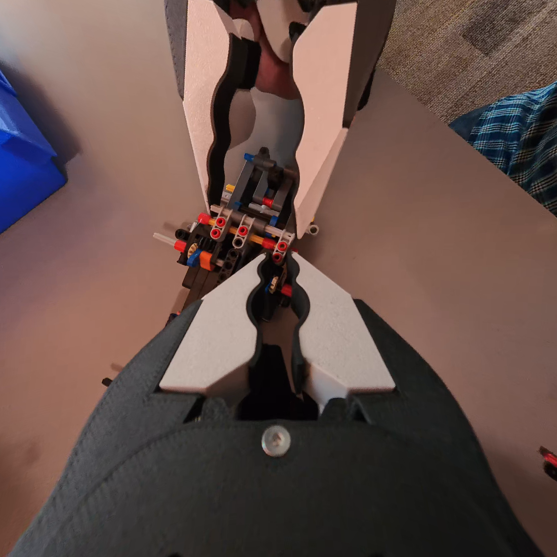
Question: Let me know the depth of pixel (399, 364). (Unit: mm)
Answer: ~69 millimeters.

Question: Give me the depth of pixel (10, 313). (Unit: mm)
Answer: ~192 millimeters.

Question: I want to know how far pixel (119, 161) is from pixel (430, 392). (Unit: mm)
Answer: ~255 millimeters.

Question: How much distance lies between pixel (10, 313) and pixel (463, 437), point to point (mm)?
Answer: ~296 millimeters.

